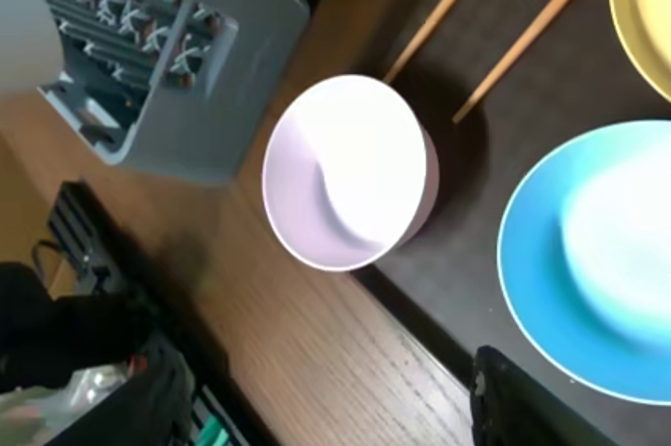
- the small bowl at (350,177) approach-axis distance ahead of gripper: 10.4 inches
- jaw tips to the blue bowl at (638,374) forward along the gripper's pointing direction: 4.2 inches
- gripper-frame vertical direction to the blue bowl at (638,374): down
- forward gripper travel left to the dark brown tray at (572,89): 8.3 inches
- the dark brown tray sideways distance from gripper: right: 5.4 inches
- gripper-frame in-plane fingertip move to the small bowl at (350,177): right: 0.8 inches, down: 2.4 inches
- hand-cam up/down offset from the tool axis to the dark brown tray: up: 0.5 inches
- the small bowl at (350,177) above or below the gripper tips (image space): above
